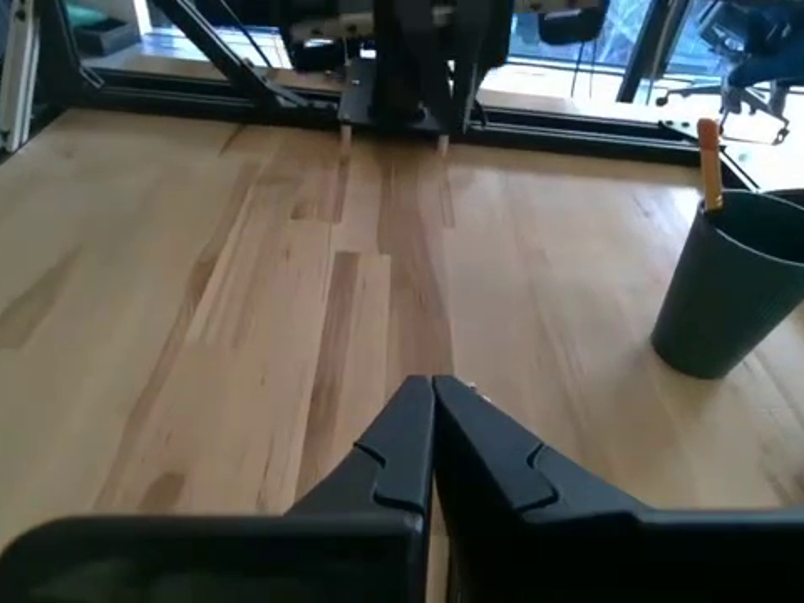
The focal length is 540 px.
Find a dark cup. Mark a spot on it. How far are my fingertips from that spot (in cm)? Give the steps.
Where the fingertips would meet: pixel (440, 393), depth ≈ 10.9 cm
Dark cup: pixel (742, 278), depth ≈ 30.5 cm
Ahead = object depth - fingertip depth = 30.5 - 10.9 = 19.6 cm
Right of the fingertips ≈ 19.0 cm
Down from the fingertips ≈ -3.1 cm
Total distance = √(ahead² + right² + down²) = √(19.6² + 19.0² + (-3.1)²) = 27.5 cm
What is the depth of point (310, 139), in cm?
58.5
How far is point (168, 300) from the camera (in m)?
0.377
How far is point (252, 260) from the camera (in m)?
0.420
